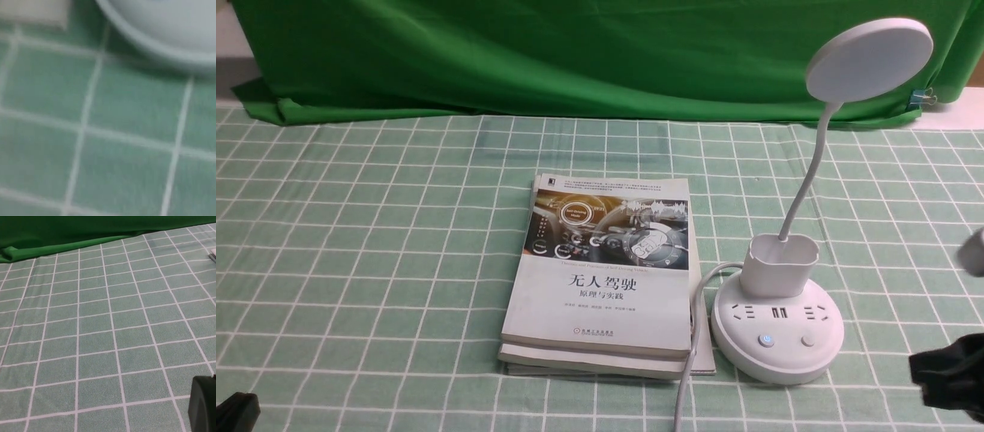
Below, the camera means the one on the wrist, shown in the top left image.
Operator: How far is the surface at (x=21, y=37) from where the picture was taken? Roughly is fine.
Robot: Roughly 296 mm
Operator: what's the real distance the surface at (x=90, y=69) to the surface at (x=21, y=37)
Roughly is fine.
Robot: Roughly 42 mm
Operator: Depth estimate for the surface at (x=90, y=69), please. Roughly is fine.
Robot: Roughly 286 mm
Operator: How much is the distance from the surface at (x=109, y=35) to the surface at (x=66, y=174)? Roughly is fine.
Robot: Roughly 74 mm
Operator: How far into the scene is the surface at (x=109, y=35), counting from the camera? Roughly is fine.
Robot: Roughly 287 mm
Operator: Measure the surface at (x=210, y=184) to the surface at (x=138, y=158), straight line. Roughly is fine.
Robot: Roughly 37 mm
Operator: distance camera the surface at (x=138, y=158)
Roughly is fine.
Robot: Roughly 276 mm
